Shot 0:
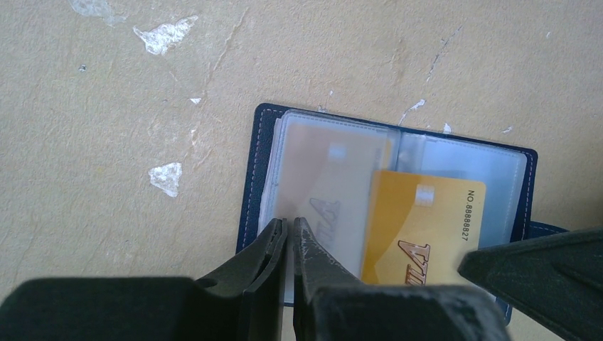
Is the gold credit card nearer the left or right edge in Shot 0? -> right
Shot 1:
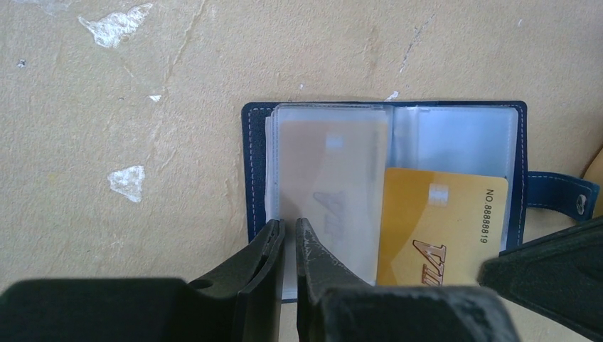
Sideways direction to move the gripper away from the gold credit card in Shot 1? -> left
